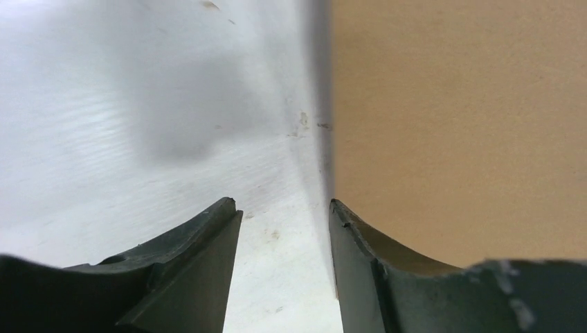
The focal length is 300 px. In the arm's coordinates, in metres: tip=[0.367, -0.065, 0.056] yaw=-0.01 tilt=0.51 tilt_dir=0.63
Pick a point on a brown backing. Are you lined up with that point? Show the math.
Brown backing: pixel (461, 71)
Going straight down, the gripper lands at: (254, 161)
Offset right in the picture ≈ 0.139 m
Offset up in the picture ≈ 0.043 m
Picture right, in the arm's axes = (cos(yaw), sin(yaw)) = (cos(-0.01), sin(-0.01)) = (1.000, -0.010)
Picture up, in the arm's axes = (-sin(yaw), cos(yaw)) = (0.010, 1.000)
Move = offset right × picture right + offset up × picture up = 0.139 × (1.000, -0.010) + 0.043 × (0.010, 1.000) = (0.139, 0.042) m
Goal = tip + move = (0.367, -0.065) + (0.139, 0.042) = (0.506, -0.023) m
Distance to move = √(0.139² + 0.042²) = 0.145 m
Lined up (within 0.02 m)? 0.145 ≥ 0.02, so no
